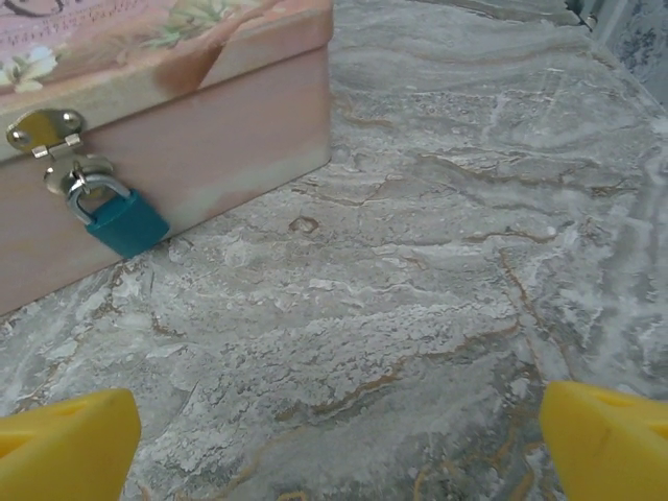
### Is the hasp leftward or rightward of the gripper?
left

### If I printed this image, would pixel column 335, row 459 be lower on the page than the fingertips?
yes

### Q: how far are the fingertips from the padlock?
12.4 centimeters

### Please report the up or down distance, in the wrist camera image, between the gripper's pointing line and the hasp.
5.0 centimeters up

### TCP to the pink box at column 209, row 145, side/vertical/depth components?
5.6 centimeters to the left, 3.8 centimeters up, 11.2 centimeters forward

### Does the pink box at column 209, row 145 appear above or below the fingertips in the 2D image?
above

